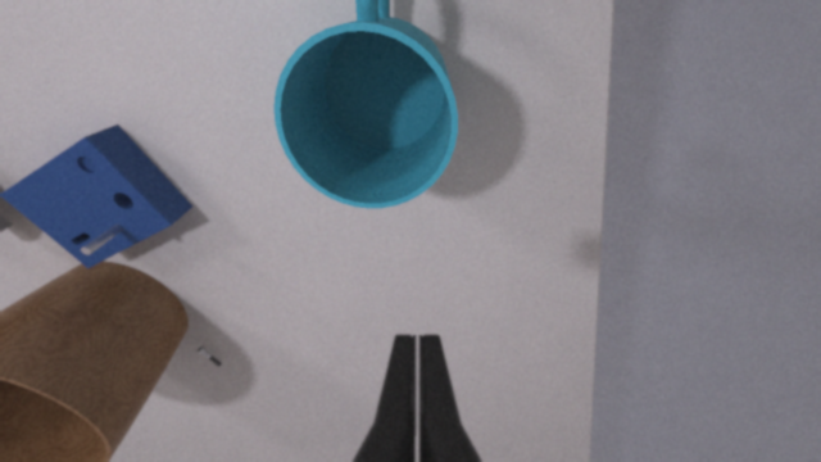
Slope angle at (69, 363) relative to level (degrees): 86
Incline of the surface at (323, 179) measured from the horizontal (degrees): 89
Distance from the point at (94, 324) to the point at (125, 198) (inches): 4.0
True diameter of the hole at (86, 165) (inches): 0.5
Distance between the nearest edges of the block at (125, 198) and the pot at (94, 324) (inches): 0.6
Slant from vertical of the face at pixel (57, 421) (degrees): 4
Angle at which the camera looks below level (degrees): 58
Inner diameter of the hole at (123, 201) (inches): 0.5
